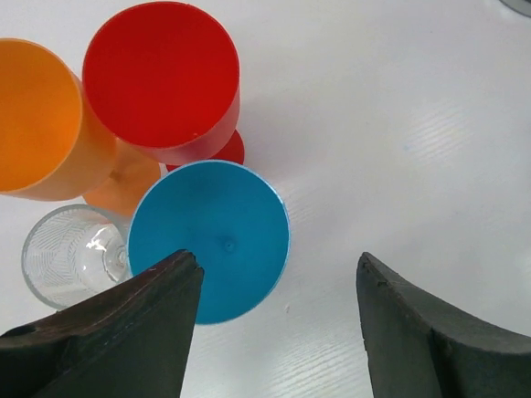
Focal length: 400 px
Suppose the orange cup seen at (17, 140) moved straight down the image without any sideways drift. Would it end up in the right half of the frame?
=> No.
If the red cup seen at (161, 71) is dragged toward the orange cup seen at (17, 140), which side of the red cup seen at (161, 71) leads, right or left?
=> Left.
